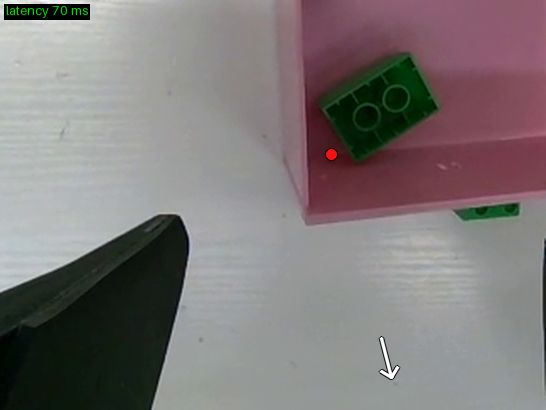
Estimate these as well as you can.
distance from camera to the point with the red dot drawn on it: 324 millimeters
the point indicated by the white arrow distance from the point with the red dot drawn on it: 140 millimeters
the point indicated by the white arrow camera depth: 378 millimeters
